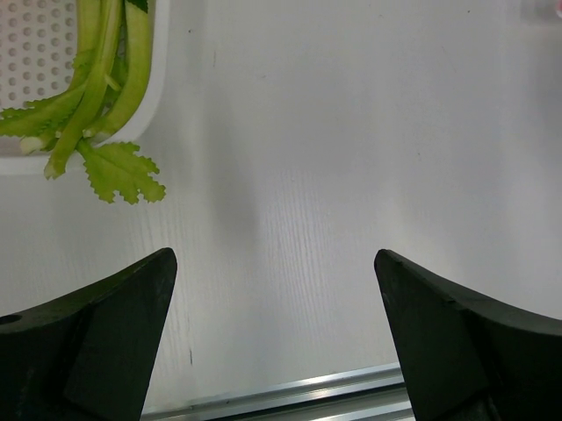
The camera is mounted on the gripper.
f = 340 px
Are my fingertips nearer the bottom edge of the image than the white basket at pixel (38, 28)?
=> Yes.
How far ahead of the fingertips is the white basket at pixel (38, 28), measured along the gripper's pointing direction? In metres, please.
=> 0.213 metres or so.
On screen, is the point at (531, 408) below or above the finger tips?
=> In the picture, the point at (531, 408) is below the finger tips.
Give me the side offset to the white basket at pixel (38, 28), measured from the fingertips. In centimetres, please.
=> Should be 20.0 centimetres to the left.
